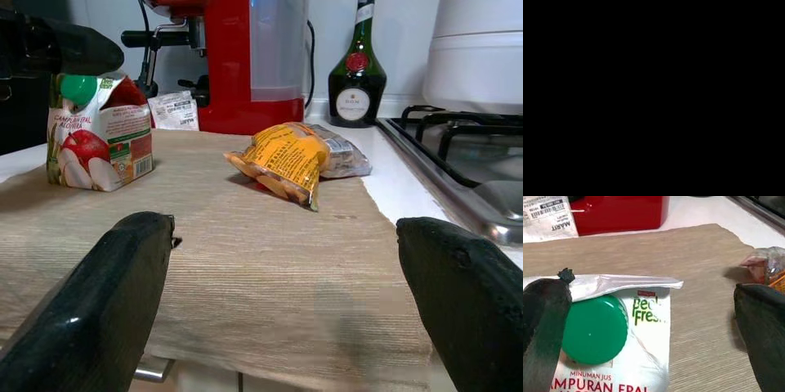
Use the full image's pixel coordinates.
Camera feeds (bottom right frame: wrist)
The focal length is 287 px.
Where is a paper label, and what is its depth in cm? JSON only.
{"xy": [539, 215], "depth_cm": 33.4}
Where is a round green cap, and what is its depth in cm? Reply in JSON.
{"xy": [594, 328], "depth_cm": 11.4}
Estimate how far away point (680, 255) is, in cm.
33.7
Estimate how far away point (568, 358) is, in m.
0.119
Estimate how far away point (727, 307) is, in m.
0.260
